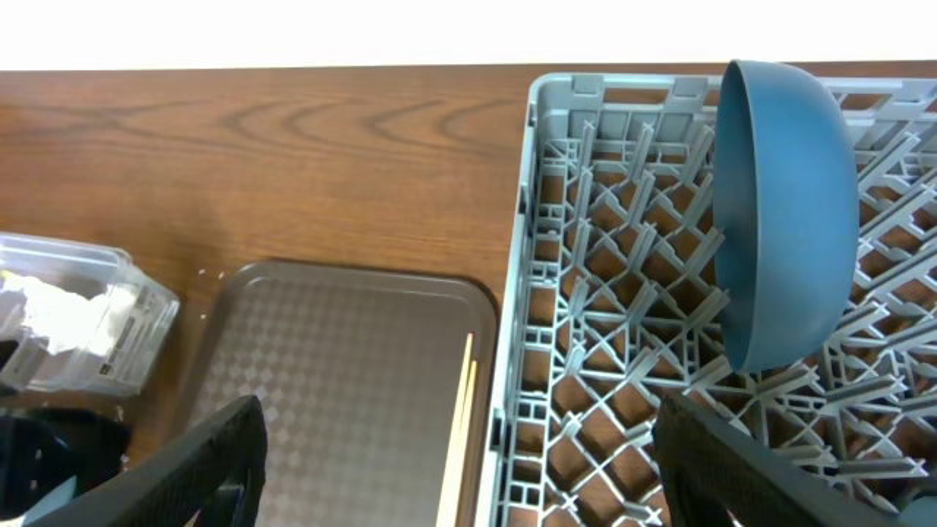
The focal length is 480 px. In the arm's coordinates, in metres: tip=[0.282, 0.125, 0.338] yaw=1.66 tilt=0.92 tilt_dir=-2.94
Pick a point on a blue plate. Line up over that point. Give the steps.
Blue plate: at (785, 189)
Going straight down, the gripper lands at: (522, 492)
Offset right in the image ≈ 0.136 m
Offset up in the image ≈ 0.121 m
Image right, in the arm's axes = (cos(yaw), sin(yaw)) = (cos(1.66), sin(1.66)) = (-0.089, 0.996)
Image up, in the arm's axes = (-sin(yaw), cos(yaw)) = (-0.996, -0.089)
Move = offset right × image right + offset up × image up = 0.136 × (-0.089, 0.996) + 0.121 × (-0.996, -0.089) = (-0.133, 0.125) m
Goal = tip + move = (0.282, 0.125) + (-0.133, 0.125) = (0.149, 0.250) m
Distance to move = √((-0.133)² + 0.125²) = 0.183 m
Lined up before the move (within 0.02 m)? 0.183 ≥ 0.02, so no
